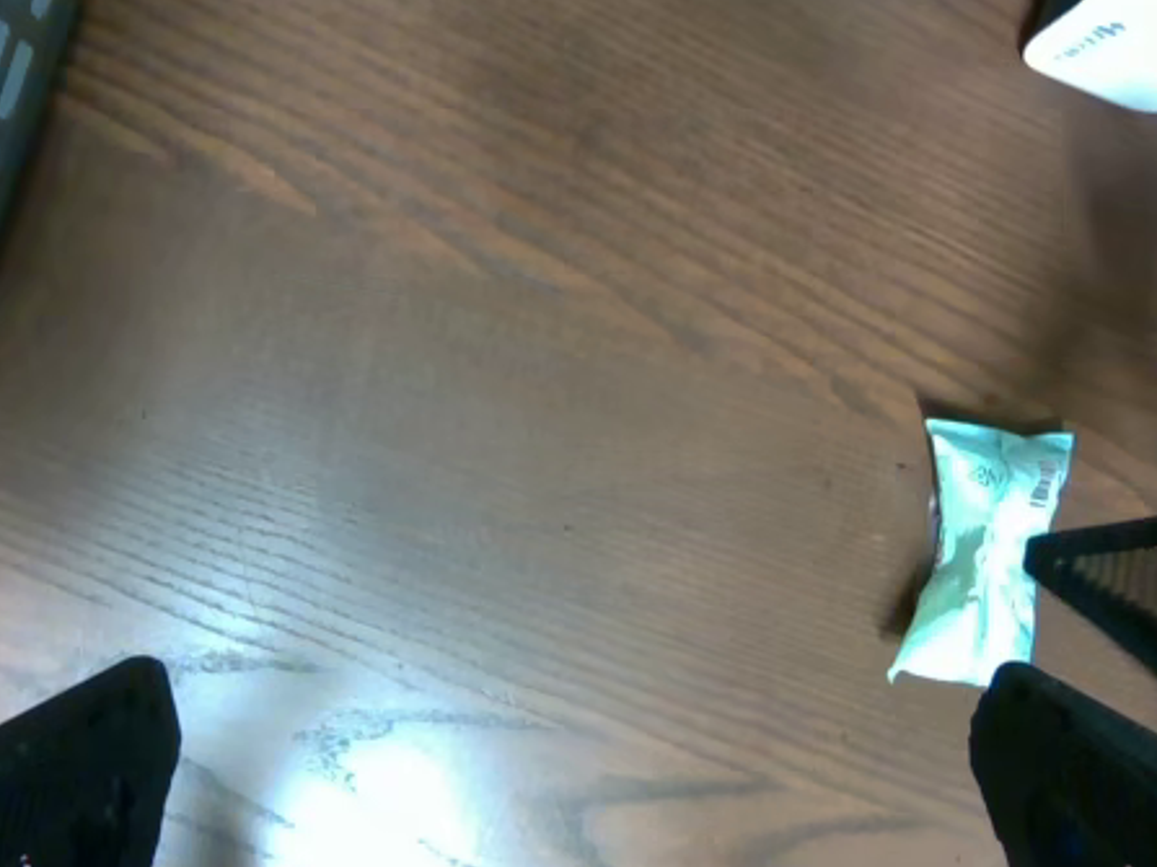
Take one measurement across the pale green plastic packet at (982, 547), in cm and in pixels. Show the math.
Physical size ~ 12.7 cm
Edges: (961, 682), (1001, 429)
Size in pixels = sqrt((1001 - 961)**2 + (682 - 429)**2) = 256 px
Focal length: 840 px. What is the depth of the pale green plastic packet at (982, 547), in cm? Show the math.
Distance from the camera = focal length * physical size / size in pixels = 840 * 12.7 / 256 = 41.7 cm
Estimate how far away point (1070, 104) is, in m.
0.410
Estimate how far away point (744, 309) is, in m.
0.386
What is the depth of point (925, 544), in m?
0.411
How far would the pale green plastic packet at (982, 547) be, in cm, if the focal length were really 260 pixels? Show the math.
Distance from the camera = focal length * physical size / size in pixels = 260 * 12.7 / 256 = 12.9 cm
